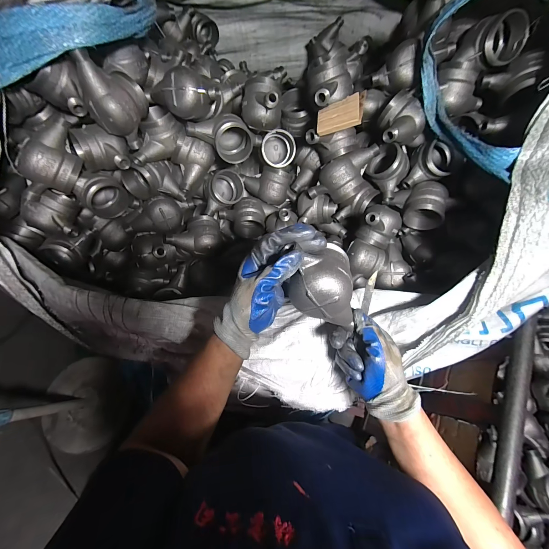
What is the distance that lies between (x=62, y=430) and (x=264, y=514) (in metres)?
1.32

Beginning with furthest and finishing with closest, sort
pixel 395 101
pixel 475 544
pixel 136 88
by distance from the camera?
pixel 395 101 → pixel 136 88 → pixel 475 544

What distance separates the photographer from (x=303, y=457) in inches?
9.90

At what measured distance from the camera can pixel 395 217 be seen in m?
0.56

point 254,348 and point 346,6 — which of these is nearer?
point 254,348

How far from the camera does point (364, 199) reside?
59.5 cm

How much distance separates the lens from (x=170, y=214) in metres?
0.58

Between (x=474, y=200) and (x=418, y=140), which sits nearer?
(x=474, y=200)

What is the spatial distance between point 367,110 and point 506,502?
2.523ft

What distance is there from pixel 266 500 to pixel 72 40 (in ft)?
2.04

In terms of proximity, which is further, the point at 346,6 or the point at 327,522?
the point at 346,6

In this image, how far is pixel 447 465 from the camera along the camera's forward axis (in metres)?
0.30

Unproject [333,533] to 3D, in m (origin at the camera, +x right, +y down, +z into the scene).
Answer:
(0.041, 0.177, 0.178)

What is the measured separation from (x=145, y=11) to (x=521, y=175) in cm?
65.1

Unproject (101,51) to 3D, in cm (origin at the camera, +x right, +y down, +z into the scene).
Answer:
(-31.3, -40.3, 47.1)

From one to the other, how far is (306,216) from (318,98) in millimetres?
230

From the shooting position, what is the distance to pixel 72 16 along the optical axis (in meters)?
0.38

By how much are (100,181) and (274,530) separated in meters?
0.62

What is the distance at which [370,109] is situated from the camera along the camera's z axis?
57.5cm

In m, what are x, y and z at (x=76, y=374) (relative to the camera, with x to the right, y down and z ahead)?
(-0.857, 0.434, 1.125)

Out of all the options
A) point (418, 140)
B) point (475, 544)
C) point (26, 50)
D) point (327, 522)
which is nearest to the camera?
point (327, 522)

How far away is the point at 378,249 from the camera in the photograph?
582mm

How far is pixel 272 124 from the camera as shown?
55.1cm
